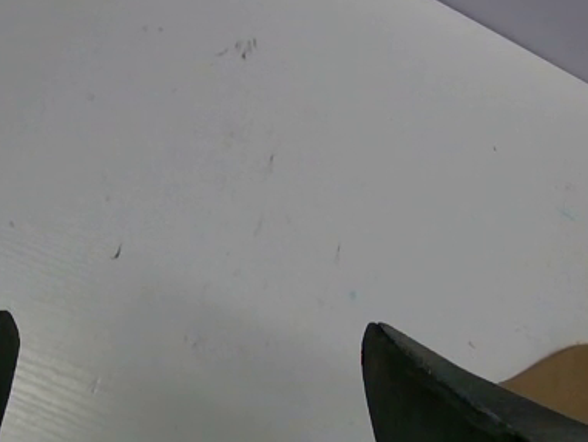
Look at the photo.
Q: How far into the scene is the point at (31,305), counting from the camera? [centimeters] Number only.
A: 35.3
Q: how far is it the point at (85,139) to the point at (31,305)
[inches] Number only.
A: 4.9
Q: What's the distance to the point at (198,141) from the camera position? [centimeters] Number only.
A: 45.2
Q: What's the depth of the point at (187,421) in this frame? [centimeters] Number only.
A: 36.5
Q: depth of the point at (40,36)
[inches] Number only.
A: 17.1
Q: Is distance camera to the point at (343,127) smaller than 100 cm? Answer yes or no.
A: yes
